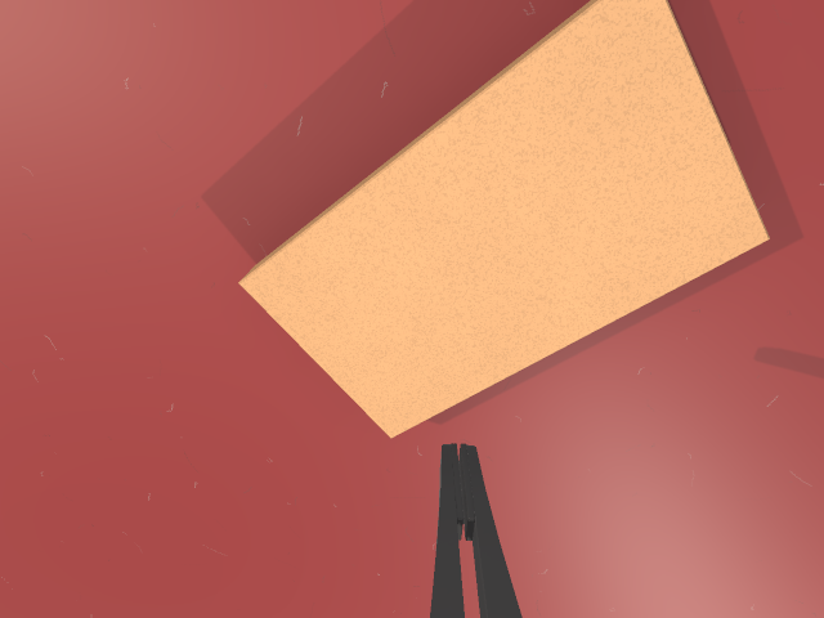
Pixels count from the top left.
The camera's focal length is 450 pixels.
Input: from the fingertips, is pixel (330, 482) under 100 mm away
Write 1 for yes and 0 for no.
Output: 0
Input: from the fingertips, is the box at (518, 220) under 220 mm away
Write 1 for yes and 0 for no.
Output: 1
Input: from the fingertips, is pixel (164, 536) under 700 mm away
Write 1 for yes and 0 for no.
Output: 1
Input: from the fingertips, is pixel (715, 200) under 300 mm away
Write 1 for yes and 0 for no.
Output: 1
